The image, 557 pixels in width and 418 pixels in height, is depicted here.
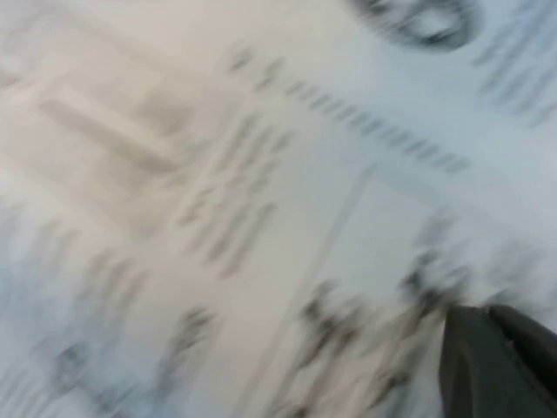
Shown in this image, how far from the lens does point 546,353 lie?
9.0 centimetres

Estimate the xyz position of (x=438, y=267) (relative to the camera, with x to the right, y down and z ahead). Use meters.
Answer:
(0.039, 0.012, 0.125)

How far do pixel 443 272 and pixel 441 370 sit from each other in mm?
23

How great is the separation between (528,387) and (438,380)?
40 mm

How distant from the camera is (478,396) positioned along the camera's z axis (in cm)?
7.9

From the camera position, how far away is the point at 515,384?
0.264 ft

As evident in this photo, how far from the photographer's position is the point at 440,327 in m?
0.121

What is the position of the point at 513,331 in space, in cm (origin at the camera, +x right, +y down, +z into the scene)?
(4.4, 2.1, 9.8)

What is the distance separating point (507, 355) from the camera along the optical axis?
0.292ft

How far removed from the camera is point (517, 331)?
9.8 cm

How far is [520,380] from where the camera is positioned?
0.267ft

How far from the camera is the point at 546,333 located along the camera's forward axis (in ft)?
0.321

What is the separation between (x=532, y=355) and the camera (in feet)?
0.295

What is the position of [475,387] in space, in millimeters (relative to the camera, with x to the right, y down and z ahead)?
(31, 26, 81)
